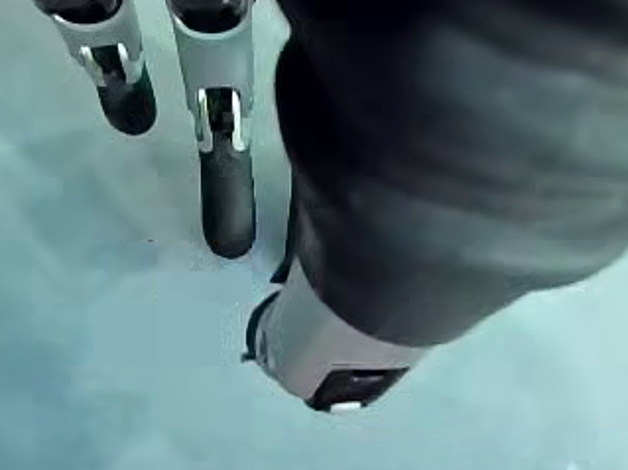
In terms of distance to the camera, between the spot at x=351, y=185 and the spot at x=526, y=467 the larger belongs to the spot at x=526, y=467.
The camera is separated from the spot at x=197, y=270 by 6 in.
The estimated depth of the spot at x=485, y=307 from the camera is 3 in.
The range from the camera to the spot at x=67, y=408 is 5 in.
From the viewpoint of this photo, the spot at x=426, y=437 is 5 in away.
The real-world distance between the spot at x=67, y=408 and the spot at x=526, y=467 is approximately 4 in.
